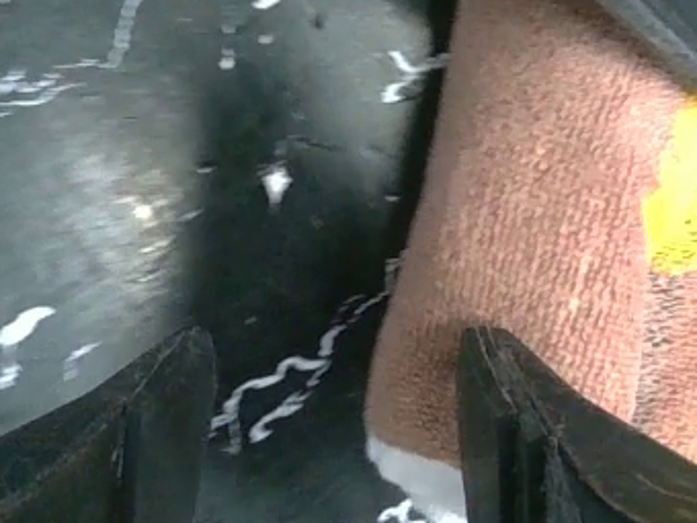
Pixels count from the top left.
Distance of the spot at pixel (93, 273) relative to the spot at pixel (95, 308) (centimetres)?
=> ~0.7 cm.
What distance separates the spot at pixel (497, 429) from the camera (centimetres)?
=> ~11.6 cm.
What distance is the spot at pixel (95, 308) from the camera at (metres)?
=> ~0.180 m.
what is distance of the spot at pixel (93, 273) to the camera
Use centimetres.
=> ~17.9 cm.
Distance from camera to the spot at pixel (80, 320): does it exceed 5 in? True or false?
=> True.
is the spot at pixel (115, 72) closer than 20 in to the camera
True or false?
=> True.
